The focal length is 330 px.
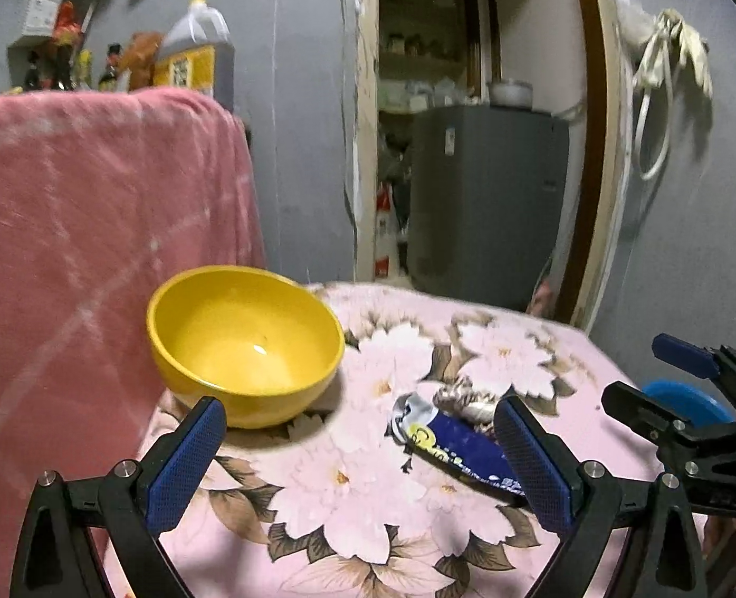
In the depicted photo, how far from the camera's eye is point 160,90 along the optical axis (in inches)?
8.70

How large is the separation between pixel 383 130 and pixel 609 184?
1.176m

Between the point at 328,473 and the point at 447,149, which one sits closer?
the point at 328,473

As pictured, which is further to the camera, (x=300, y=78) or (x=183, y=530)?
(x=300, y=78)

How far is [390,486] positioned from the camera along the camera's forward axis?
17.9 centimetres

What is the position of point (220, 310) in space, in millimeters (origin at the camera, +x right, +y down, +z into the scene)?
(-124, 9, 253)

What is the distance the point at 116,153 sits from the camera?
150 mm

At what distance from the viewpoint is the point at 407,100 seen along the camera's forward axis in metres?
1.671

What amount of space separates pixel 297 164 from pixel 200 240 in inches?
13.74

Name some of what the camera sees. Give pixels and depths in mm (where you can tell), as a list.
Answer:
- bowl [244,342]: 261 mm
- pink cloth-draped counter [65,215]
- oil jug [194,52]: 330 mm
- grey fridge [482,194]: 1011 mm
- wrapper [461,453]: 193 mm

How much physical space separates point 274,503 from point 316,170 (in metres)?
0.576

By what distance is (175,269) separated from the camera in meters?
0.251

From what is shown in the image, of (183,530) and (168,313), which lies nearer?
(183,530)

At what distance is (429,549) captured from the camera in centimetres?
13.7

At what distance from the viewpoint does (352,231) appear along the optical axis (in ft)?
2.177

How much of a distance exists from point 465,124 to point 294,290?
0.917 metres

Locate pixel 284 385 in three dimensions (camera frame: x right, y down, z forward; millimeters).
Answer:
(-67, 69, 250)

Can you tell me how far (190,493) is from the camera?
0.072 meters
